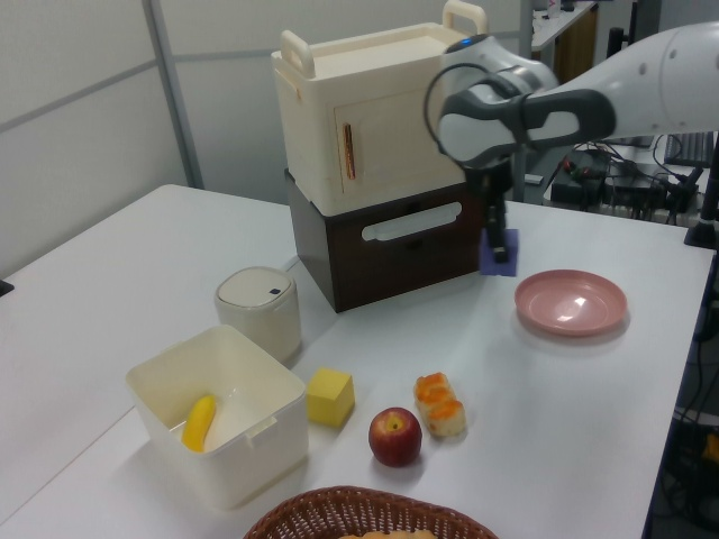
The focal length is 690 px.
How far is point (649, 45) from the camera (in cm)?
71.2
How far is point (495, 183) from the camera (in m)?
1.046
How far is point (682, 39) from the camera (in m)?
0.681
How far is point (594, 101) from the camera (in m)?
0.731
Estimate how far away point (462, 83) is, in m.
0.960
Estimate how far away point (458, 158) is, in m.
0.907
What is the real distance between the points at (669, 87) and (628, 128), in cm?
6.6
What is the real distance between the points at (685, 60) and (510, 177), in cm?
40.1
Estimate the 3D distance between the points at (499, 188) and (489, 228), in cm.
6.4
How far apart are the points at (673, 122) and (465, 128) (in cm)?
24.7
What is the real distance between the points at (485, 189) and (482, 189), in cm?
0.5
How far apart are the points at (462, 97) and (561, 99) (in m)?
0.153
